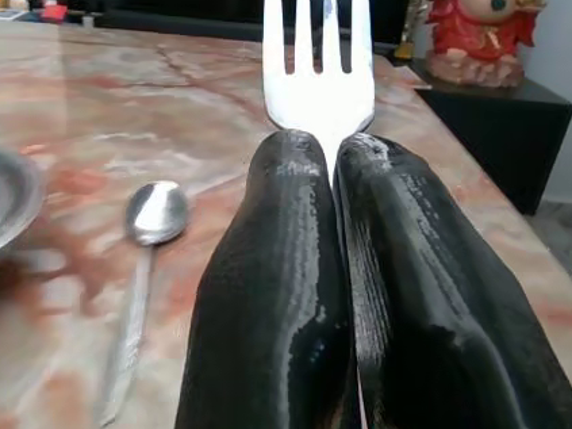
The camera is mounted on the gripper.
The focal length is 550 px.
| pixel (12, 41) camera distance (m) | 0.758 |
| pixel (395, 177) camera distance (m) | 0.077 |
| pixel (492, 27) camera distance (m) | 1.447 |
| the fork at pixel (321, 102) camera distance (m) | 0.116 |
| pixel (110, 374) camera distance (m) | 0.233 |
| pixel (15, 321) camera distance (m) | 0.253 |
